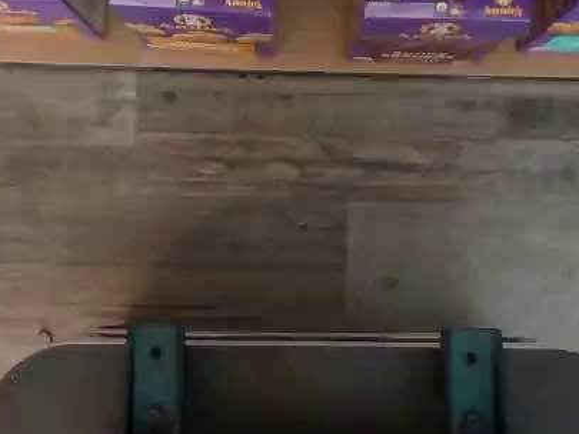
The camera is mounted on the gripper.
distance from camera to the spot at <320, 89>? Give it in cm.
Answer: It's roughly 99.9 centimetres from the lens.
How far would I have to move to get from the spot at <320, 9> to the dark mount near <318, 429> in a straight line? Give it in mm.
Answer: The distance is about 463 millimetres.
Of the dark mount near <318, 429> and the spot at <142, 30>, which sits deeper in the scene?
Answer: the spot at <142, 30>
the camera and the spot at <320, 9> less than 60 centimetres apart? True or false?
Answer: False
